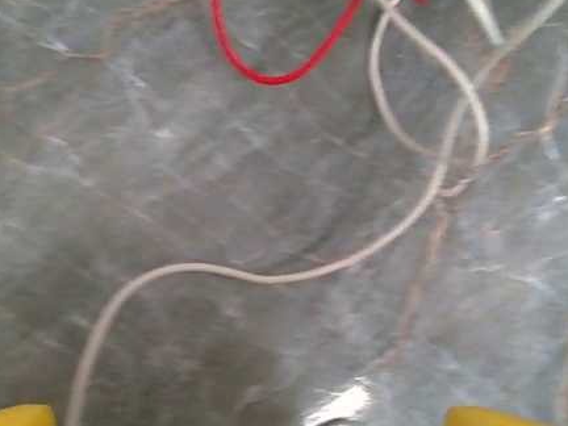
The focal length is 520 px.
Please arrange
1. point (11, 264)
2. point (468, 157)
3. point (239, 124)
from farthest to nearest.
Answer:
1. point (468, 157)
2. point (239, 124)
3. point (11, 264)

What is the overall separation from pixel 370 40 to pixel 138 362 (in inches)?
4.24

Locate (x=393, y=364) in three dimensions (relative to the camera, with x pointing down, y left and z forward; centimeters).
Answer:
(4.1, -3.0, 14.0)

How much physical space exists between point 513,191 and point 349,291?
6.5 centimetres

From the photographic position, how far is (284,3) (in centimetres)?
14.3

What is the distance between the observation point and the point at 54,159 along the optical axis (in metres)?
0.12

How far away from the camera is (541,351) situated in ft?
0.52

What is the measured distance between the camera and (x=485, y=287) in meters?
0.15

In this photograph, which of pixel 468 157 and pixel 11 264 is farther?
pixel 468 157

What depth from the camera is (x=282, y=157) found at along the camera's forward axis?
136mm

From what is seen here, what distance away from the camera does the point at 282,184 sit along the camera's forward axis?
13.5 cm

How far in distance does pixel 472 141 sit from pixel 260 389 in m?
0.10

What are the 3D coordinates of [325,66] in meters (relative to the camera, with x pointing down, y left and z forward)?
(-0.040, -0.011, 0.145)

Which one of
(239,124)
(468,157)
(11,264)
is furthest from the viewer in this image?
(468,157)

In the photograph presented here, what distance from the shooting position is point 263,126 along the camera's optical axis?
136mm

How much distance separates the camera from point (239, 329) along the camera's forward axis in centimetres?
12.6

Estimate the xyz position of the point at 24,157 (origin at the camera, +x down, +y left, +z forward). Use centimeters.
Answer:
(-1.3, 5.8, 11.2)

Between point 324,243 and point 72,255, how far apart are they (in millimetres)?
63

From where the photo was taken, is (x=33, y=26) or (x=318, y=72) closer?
(x=33, y=26)

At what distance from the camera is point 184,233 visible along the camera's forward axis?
12.4 centimetres

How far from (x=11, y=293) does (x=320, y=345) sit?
0.07 meters

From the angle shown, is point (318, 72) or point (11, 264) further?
point (318, 72)

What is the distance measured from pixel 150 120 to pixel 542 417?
141 mm
